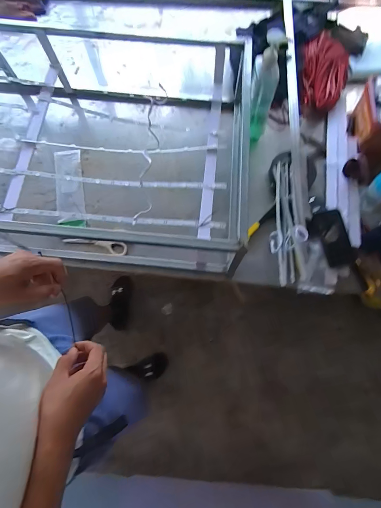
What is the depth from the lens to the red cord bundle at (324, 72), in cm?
91.5
